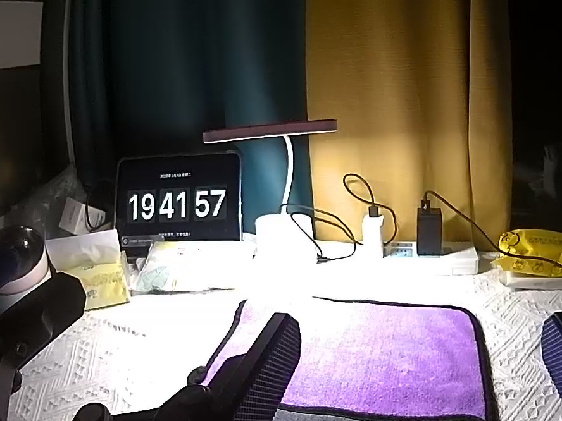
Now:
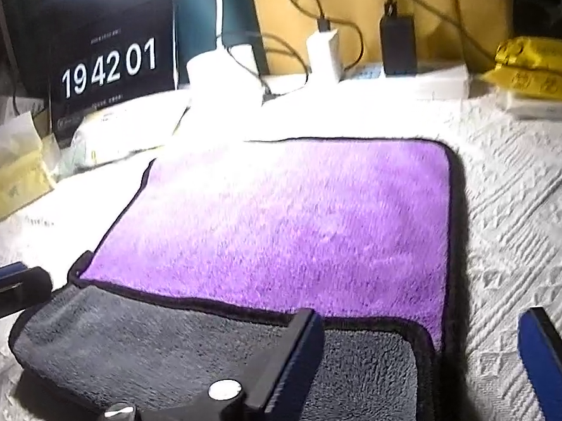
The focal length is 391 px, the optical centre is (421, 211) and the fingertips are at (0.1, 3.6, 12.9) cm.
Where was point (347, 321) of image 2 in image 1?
[431, 418]
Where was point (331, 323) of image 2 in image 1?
[422, 419]
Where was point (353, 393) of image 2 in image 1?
out of view
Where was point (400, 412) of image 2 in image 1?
out of view
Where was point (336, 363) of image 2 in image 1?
out of view
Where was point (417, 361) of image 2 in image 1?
out of view
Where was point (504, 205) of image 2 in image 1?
[511, 351]
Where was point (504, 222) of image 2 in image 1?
[512, 362]
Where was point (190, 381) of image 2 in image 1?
out of view
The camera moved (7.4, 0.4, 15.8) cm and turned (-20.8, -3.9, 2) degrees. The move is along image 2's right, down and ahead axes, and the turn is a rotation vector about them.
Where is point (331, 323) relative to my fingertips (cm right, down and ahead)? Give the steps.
In image 1: (422, 419)
Lens distortion: significant, but it mostly cancels in the depth
With the camera's turn undone = (422, 419) rotated by (20.8, 3.9, -2) degrees = (452, 260)
Disparity in x = 452 - 331 = 121 px
Pixels from centre = 452 - 421 = 31 px
Depth = (focal length * move right - pixels from centre * move ahead) / disparity = (391 * 7.4 - 31 * 15.8) / 121 = (2893.4 - 489.8) / 121 = 2403.6 / 121 = 19.9 cm
Right of the camera: about -4.8 cm
Down from the camera: about 6.0 cm
Offset = (right, down, depth) - fingertips = (-4.8, 6.0, 19.9) - (0.1, 3.6, 12.9) = (-4.9, 2.4, 7.0) cm
Would closing now pinch that exact spot? no
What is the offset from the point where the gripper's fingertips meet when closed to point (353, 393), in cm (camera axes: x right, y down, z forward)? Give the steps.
In image 1: out of view, so can't triangulate
Depth by eye: about 15.5 cm
Right of the camera: about -3.0 cm
Down from the camera: about 7.9 cm
Offset = (right, down, depth) - fingertips = (-3.0, 7.9, 15.5) - (0.1, 3.6, 12.9) = (-3.1, 4.3, 2.6) cm
Would closing now pinch that exact spot? no
